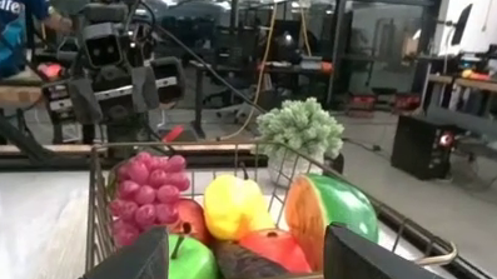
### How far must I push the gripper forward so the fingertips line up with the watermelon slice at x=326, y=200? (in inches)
roughly 6.8 in

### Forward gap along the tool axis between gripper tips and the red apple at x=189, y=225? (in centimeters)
roughly 23.9 cm

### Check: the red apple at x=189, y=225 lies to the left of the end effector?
yes

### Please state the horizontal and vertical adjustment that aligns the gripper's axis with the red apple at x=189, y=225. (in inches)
left by 1.4 in, then down by 4.7 in

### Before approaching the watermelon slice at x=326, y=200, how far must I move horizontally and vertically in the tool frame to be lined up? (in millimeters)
right by 68 mm, then down by 63 mm

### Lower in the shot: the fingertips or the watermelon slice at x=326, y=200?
the fingertips

